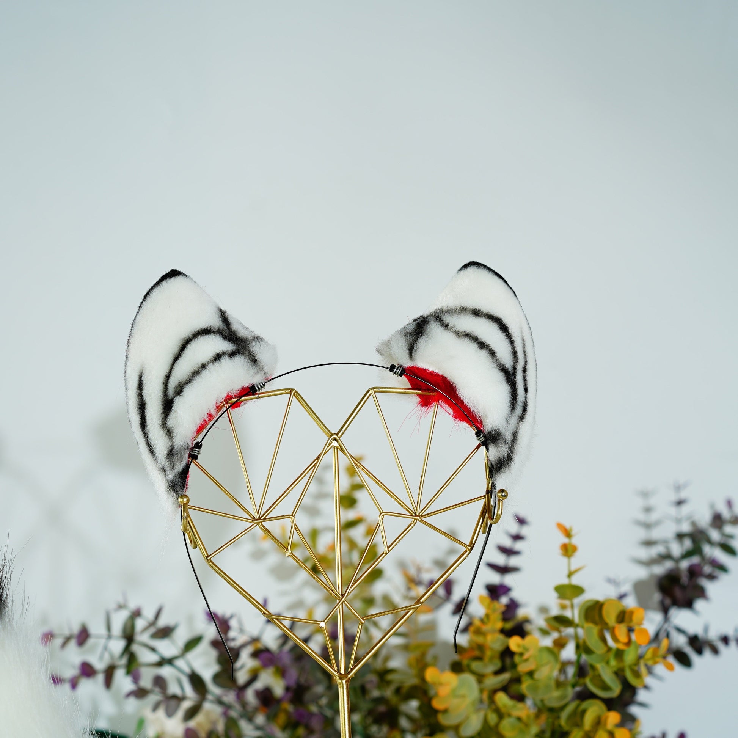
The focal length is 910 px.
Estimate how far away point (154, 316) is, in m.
0.41
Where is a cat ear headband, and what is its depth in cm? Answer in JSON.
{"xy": [244, 361], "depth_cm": 42.0}
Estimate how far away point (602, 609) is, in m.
0.56
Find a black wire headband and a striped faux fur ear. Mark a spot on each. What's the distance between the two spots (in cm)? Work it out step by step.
Black wire headband: pixel (330, 364), depth ≈ 42.5 cm
Striped faux fur ear: pixel (185, 373), depth ≈ 40.7 cm
Offset in the image plane ≈ 6.5 cm
Depth offset = 42.5 - 40.7 = 1.8 cm
Straight-line distance = √(offset in the image plane² + depth offset²) = √(6.5² + 1.8²) = 6.7 cm
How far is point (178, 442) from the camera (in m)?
0.41
